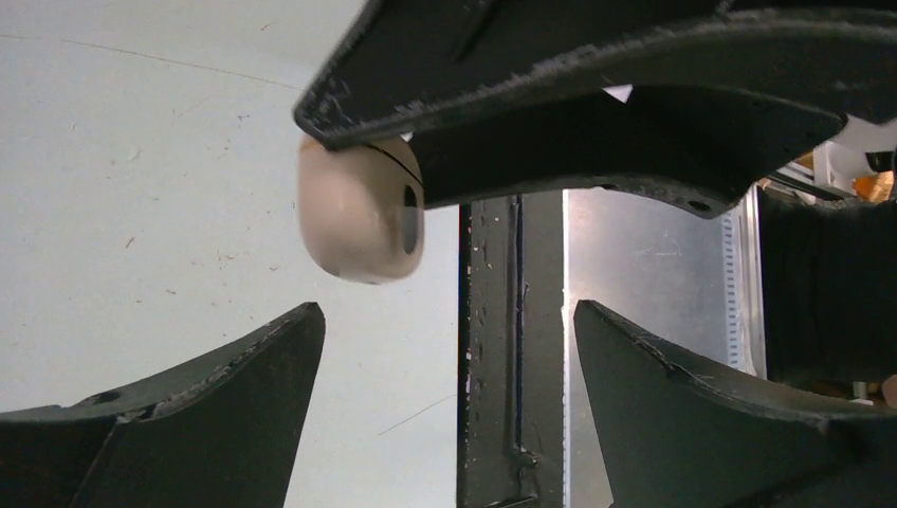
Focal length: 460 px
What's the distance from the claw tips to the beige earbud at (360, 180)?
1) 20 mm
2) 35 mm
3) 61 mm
3
